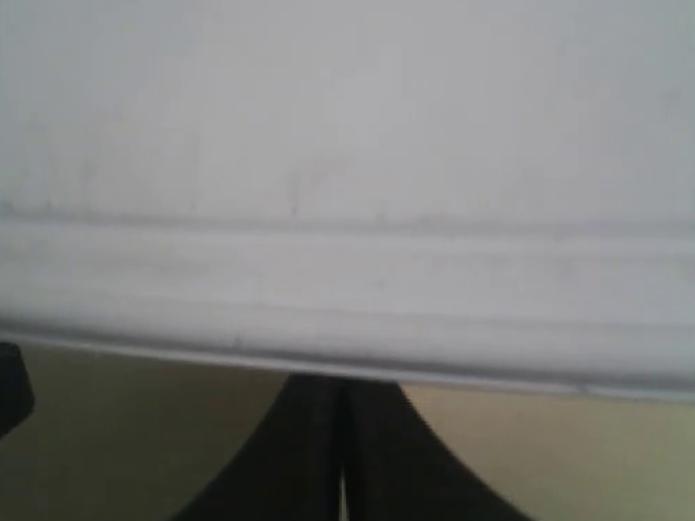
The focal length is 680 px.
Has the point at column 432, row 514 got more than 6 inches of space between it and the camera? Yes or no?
no
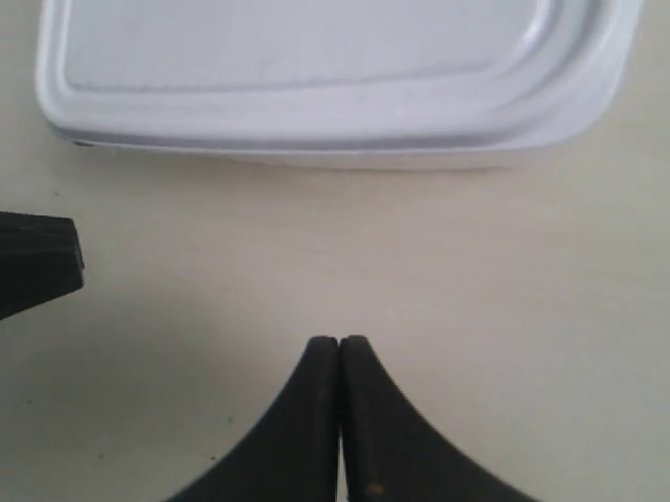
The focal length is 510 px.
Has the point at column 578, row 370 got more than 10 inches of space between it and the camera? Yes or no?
no
